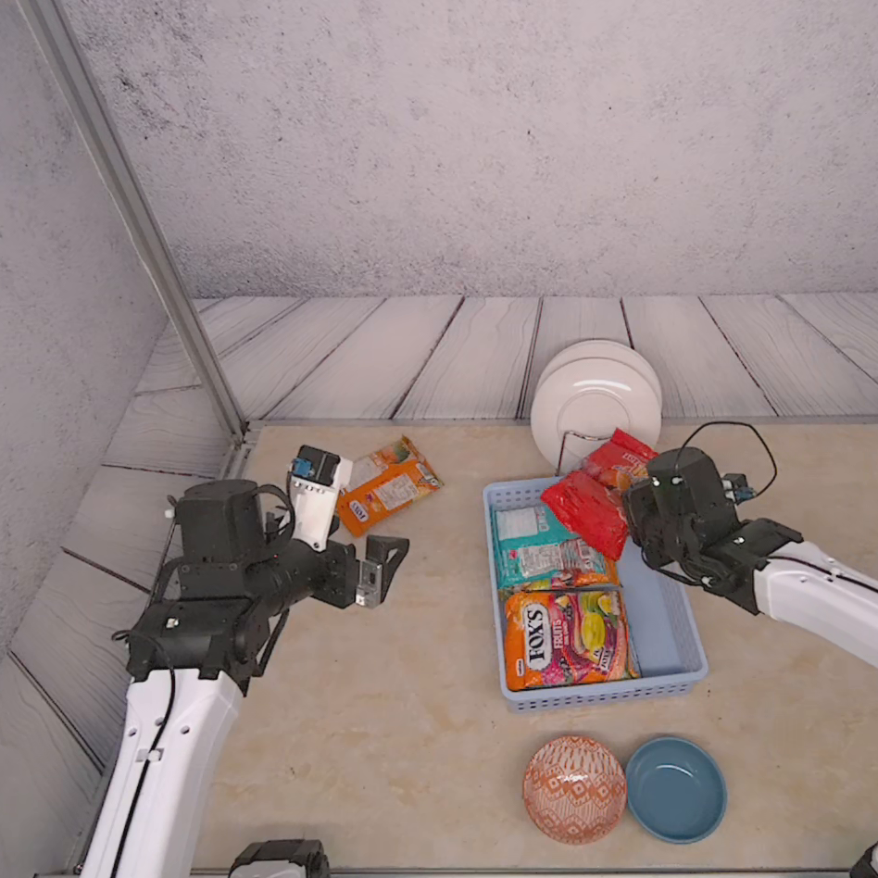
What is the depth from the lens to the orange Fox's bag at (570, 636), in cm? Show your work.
True size: about 12.4 cm
Edge pixels: (566, 589), (573, 683)
Size in the image = sqrt((573 - 566)^2 + (683 - 589)^2) = 94 px
Focal length: about 700 px
Distance = focal length * true size / size in the image = 700 * 12.4 / 94 = 92.3 cm
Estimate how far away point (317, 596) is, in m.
0.673
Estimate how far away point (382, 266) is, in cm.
103.9
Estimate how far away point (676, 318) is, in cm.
110.1
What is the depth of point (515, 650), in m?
0.897
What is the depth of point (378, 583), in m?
0.666
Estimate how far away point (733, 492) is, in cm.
80.9
